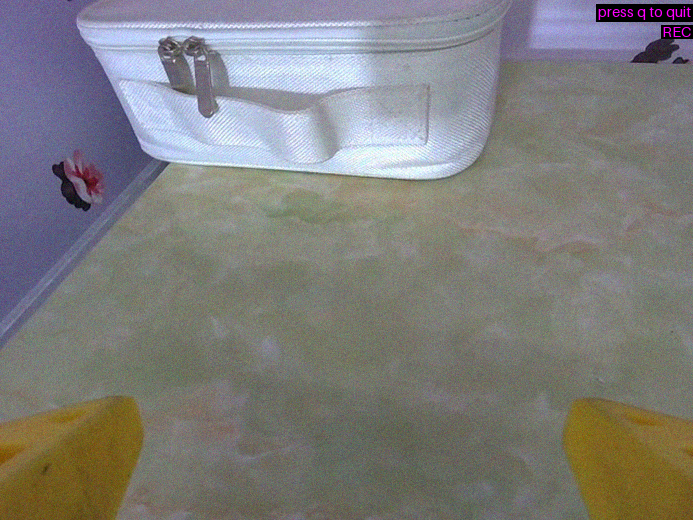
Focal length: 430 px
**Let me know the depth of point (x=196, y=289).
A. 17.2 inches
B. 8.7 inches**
B.

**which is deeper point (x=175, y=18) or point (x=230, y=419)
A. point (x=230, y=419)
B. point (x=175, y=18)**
B.

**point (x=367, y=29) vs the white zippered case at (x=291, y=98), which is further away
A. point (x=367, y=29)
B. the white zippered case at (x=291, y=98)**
B.

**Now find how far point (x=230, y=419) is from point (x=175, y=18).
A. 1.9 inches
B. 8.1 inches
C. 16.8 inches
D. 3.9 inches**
B.

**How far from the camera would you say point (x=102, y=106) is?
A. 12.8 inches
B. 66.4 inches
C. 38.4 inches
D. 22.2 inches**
A.

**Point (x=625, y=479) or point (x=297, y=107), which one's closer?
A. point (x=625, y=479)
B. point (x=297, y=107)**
A.

